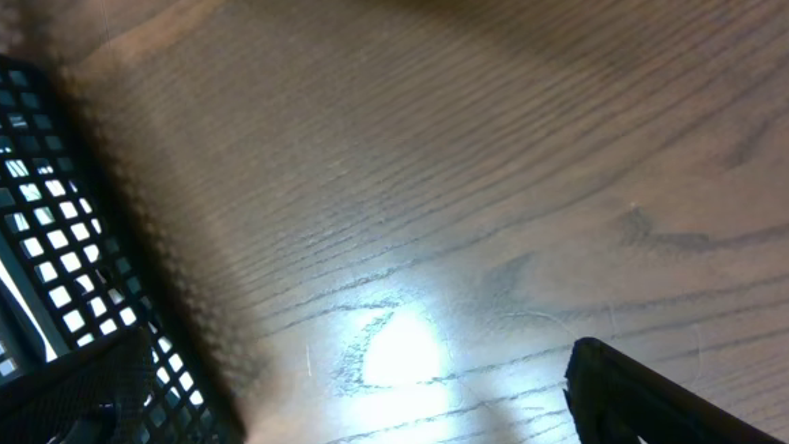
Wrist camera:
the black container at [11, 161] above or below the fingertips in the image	Above.
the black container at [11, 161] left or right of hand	Left.
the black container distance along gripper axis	113 millimeters.
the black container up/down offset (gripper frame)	Up by 8 millimeters.
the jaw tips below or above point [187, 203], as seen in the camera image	Below.
